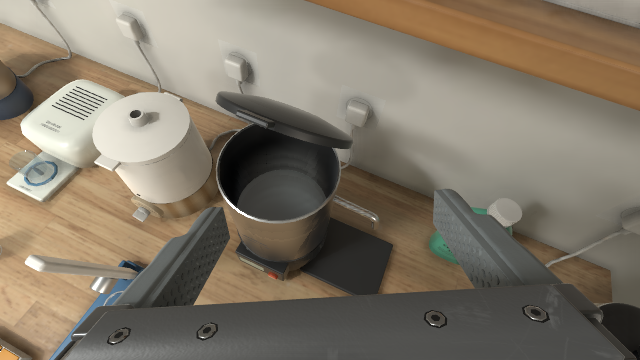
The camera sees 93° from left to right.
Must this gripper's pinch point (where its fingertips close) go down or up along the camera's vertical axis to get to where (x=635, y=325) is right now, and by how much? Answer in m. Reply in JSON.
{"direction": "down", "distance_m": 0.141}

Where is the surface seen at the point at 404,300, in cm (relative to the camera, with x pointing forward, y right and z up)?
(7.1, 2.0, -2.8)

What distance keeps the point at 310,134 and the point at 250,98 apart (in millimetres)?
84

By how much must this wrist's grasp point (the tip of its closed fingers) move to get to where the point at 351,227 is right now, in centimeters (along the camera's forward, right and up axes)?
(42.8, 5.7, -7.4)

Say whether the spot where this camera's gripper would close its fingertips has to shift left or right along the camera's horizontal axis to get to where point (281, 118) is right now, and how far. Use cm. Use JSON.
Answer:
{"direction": "left", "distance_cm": 4.0}

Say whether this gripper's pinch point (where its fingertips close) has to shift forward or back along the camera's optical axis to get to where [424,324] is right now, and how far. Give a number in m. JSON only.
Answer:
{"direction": "back", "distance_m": 0.099}

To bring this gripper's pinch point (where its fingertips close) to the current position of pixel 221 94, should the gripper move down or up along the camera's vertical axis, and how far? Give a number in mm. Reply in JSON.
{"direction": "up", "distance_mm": 105}

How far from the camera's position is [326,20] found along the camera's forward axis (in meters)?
0.42

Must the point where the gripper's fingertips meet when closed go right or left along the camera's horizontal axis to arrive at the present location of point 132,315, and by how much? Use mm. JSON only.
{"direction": "left", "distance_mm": 51}

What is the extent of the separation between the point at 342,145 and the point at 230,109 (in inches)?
4.49

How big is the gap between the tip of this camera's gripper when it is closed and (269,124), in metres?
0.13

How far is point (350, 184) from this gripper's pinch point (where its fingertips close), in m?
0.49

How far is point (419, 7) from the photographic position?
172 millimetres

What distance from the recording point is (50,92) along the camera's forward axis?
28.17 inches

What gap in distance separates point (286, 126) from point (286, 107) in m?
0.07

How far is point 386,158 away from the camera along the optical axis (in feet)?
2.00

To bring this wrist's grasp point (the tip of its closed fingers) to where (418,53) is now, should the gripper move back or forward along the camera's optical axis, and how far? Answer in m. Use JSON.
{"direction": "forward", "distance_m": 0.244}

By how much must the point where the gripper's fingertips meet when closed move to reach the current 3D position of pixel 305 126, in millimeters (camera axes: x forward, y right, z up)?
(124, -18, 69)

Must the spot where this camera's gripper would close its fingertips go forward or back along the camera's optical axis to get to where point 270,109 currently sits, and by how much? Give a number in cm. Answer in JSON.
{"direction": "forward", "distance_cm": 13.1}

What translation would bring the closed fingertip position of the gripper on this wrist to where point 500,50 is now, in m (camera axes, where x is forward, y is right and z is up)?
(0.010, 0.099, 0.093)
